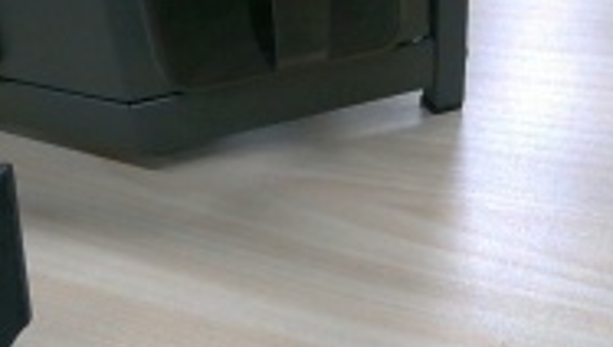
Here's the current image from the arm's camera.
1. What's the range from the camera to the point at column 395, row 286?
Around 106 mm.
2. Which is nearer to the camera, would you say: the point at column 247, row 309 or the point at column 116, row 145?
I'd say the point at column 247, row 309.
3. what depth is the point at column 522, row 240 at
Somewhere near 112 mm.
